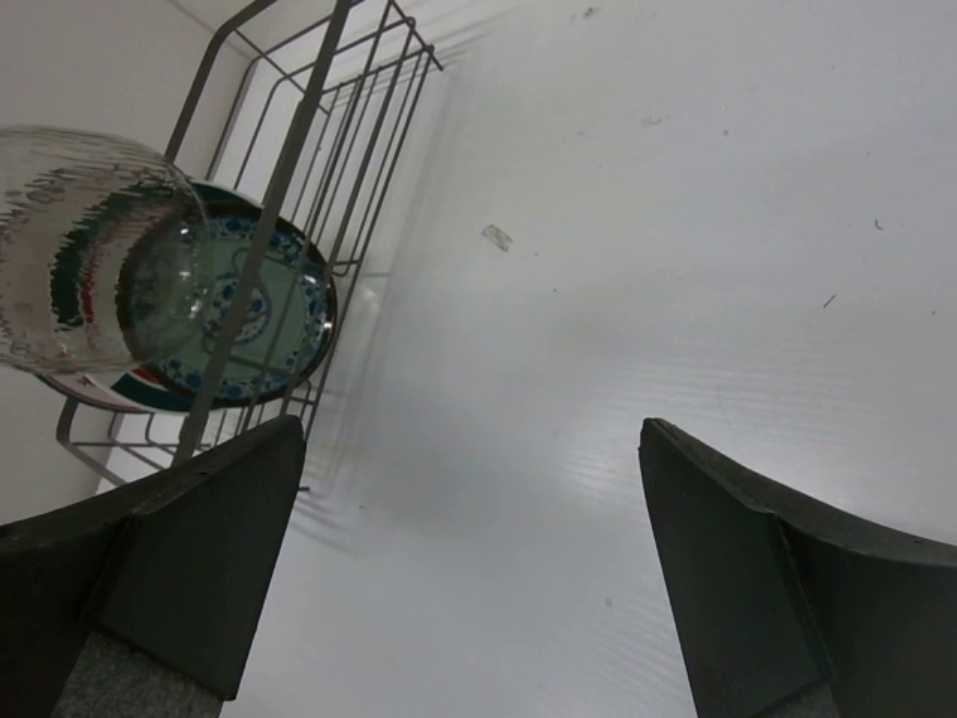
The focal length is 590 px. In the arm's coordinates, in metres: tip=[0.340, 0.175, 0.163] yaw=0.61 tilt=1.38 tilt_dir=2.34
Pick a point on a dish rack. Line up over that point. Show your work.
Dish rack: pixel (337, 157)
Where the gripper would land: (697, 516)
Offset right in the image ≈ -0.259 m
Offset up in the image ≈ 0.333 m
Image right, in the arm's axes = (cos(yaw), sin(yaw)) = (cos(0.61), sin(0.61)) = (0.820, 0.573)
Image up, in the arm's axes = (-sin(yaw), cos(yaw)) = (-0.573, 0.820)
Move = offset right × image right + offset up × image up = -0.259 × (0.820, 0.573) + 0.333 × (-0.573, 0.820) = (-0.403, 0.125) m
Goal = tip + move = (0.340, 0.175) + (-0.403, 0.125) = (-0.063, 0.300) m
Distance to move = √((-0.403)² + 0.125²) = 0.422 m
Lined up before the move (within 0.02 m)? 0.422 ≥ 0.02, so no
